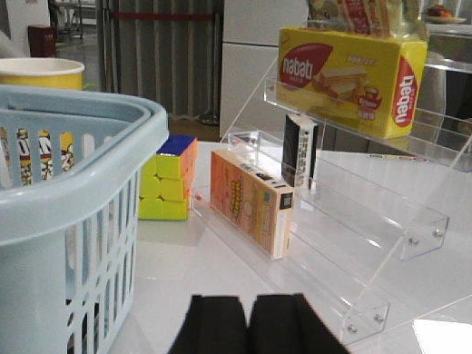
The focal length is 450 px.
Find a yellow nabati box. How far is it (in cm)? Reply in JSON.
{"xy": [354, 81], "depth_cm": 46.7}
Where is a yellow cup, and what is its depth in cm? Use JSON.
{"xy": [7, 68], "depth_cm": 56.2}
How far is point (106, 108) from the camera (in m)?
0.377
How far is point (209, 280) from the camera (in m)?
0.469
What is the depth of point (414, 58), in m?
0.426
